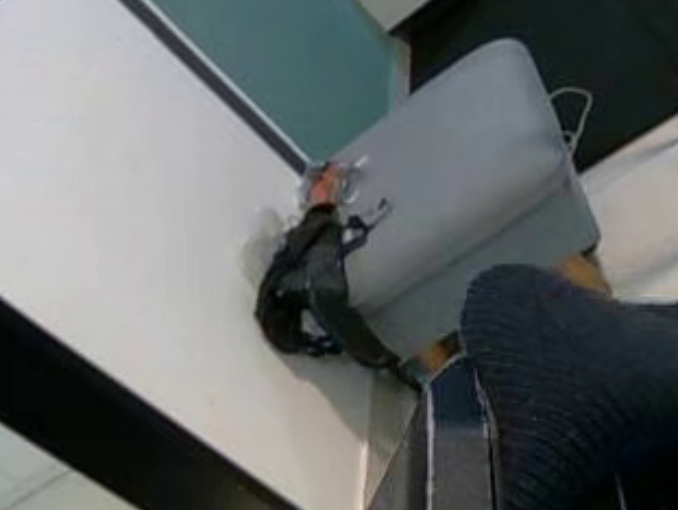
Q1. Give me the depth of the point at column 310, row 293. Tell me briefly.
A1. Approximately 123 cm.

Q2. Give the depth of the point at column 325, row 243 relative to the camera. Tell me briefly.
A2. I'd estimate 130 cm.

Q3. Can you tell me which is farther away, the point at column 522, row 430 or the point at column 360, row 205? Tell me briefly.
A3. Farther: the point at column 360, row 205

